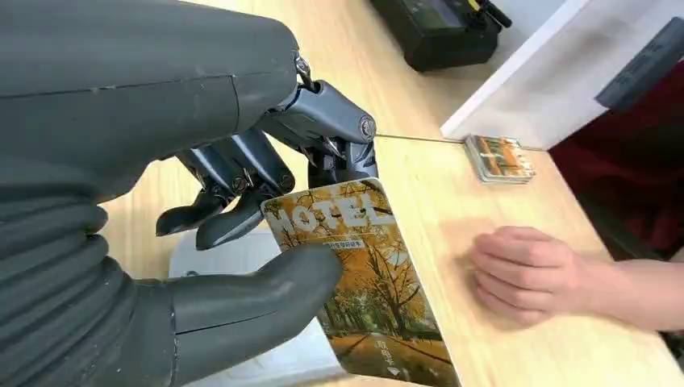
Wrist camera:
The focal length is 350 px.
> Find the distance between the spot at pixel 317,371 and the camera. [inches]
approx. 6.9 inches
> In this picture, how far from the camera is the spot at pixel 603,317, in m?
approx. 0.294 meters
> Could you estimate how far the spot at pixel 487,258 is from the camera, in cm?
approx. 23.9 centimeters
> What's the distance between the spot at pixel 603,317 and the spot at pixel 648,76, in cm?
approx. 19.3 centimeters
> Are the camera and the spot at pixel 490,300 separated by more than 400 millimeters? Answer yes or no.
no
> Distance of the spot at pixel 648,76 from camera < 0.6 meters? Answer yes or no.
yes
